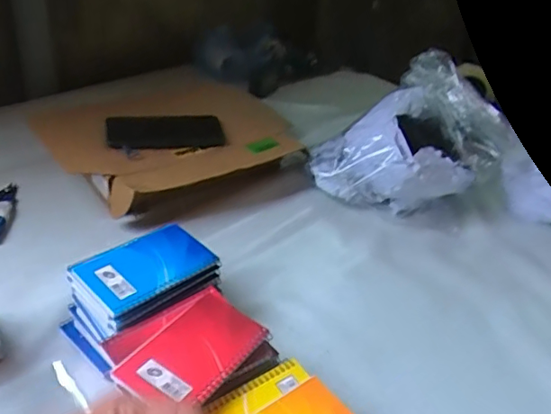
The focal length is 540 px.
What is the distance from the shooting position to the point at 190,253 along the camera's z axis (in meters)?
0.597

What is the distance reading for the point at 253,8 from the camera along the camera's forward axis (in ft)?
4.789

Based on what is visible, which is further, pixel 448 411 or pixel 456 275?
pixel 456 275

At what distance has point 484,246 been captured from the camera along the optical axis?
78.8 centimetres

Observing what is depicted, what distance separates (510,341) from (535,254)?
0.819 feet

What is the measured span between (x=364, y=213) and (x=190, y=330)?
38.8cm

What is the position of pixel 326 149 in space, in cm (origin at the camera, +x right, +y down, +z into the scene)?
(8.1, -9.1, 85.6)

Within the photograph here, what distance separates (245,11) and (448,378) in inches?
45.09

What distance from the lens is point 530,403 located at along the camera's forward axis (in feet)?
1.887

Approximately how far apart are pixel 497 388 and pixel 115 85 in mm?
853

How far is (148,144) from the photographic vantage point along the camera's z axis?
30.70 inches

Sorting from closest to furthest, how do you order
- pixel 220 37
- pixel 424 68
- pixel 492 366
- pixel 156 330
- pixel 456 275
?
1. pixel 156 330
2. pixel 492 366
3. pixel 456 275
4. pixel 424 68
5. pixel 220 37

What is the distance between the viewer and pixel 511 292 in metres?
0.722

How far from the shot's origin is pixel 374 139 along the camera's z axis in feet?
2.638

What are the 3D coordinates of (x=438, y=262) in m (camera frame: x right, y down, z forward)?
(0.228, 0.077, 0.750)

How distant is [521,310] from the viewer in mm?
695

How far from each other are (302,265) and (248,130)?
0.872ft

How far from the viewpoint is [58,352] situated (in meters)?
0.548

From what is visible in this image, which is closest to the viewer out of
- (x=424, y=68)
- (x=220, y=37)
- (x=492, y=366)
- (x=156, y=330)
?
(x=156, y=330)

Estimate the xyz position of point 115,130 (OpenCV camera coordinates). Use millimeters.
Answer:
(-231, -111, 779)

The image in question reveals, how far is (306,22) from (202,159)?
0.959 m

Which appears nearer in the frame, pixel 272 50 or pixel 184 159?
pixel 184 159
